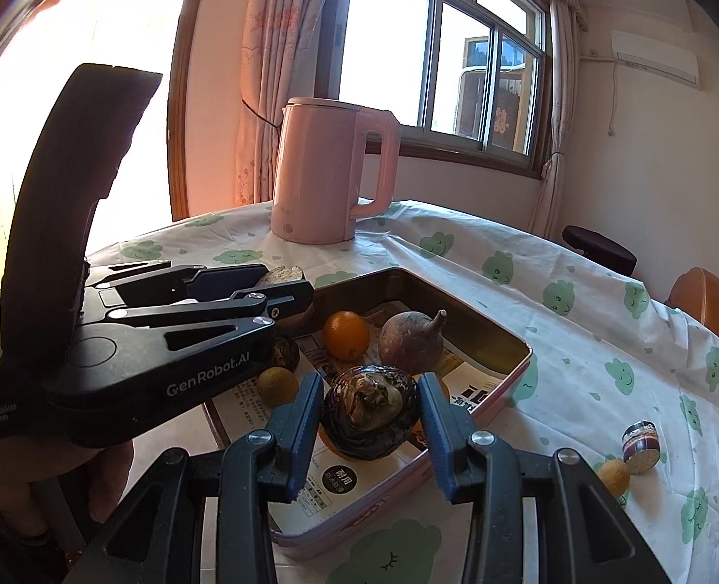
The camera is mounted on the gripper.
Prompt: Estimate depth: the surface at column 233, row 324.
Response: ~9.4 cm

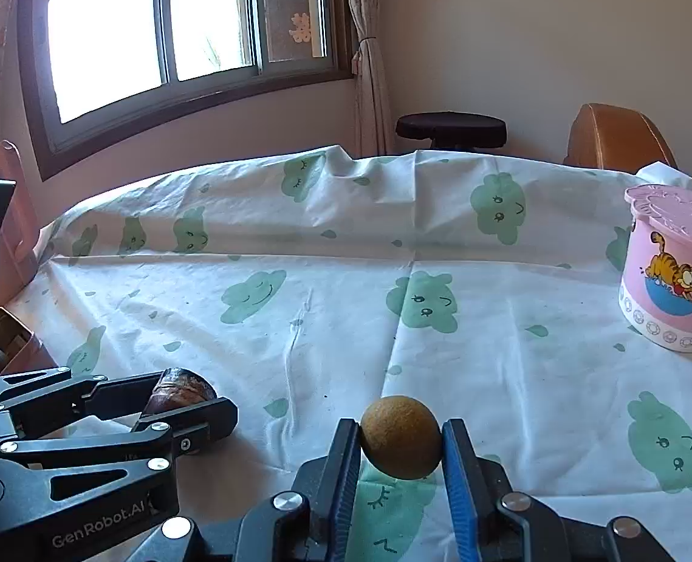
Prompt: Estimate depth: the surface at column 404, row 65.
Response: ~213.6 cm

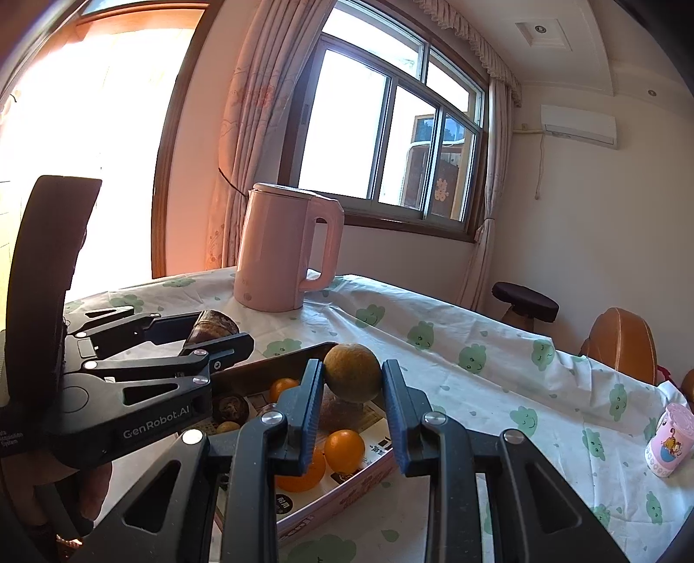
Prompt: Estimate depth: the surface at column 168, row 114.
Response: ~66.9 cm

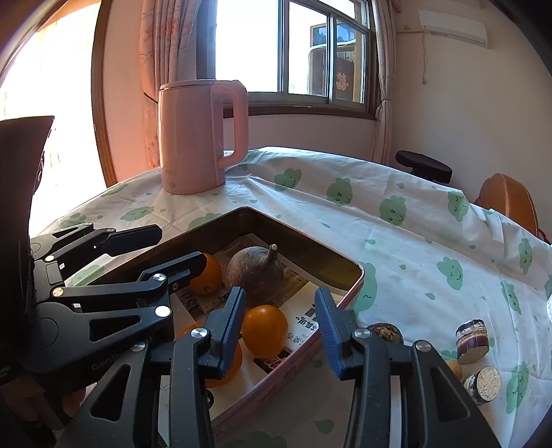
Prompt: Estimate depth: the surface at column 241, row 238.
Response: ~24.6 cm

